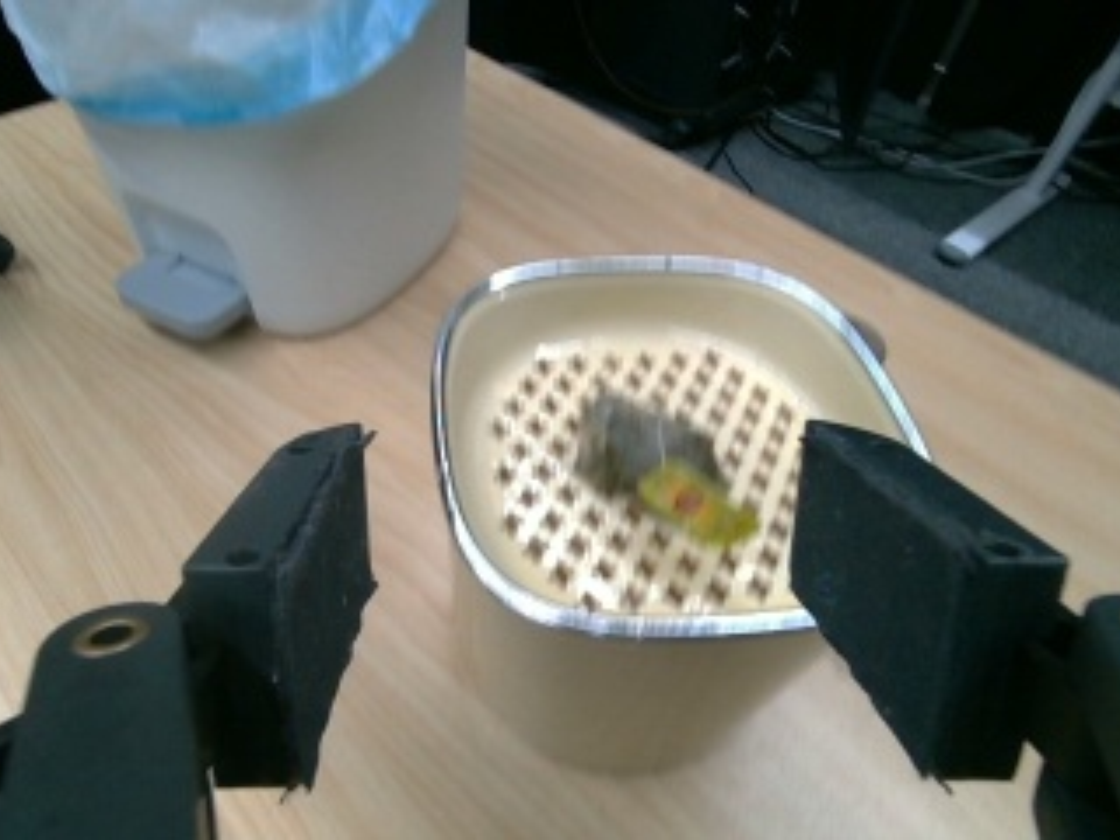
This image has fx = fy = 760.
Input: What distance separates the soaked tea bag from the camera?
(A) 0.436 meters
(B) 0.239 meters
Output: B
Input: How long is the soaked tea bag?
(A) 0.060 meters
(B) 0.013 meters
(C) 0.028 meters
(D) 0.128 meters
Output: A
